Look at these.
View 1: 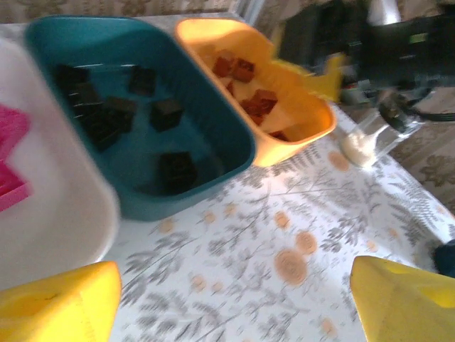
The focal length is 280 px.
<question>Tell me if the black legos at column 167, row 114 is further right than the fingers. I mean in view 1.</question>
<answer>no</answer>
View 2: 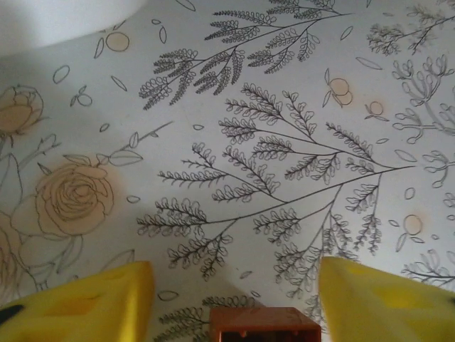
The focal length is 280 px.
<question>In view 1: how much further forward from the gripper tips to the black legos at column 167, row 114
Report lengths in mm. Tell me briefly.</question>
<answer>243 mm forward.</answer>
